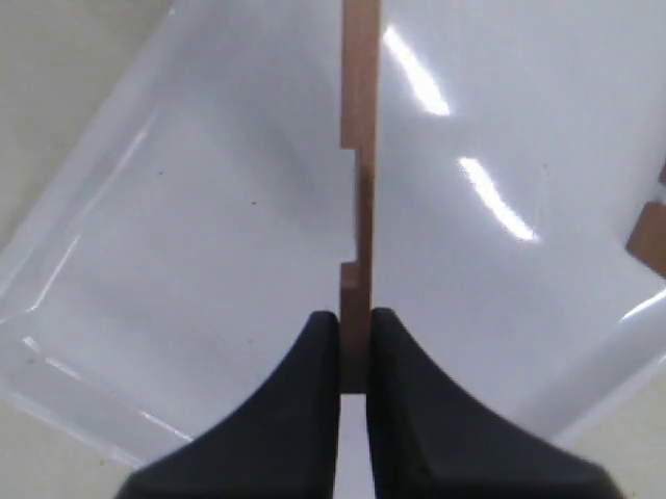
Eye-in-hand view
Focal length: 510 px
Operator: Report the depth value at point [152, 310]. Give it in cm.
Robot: 17.8 centimeters
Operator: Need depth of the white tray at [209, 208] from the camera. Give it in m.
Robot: 0.165 meters
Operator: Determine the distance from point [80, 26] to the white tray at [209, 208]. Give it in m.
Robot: 0.062 meters
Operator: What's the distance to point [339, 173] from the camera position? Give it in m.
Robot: 0.162 meters
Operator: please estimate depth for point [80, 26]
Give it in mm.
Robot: 145 millimeters
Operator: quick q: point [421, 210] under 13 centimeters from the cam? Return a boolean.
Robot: false
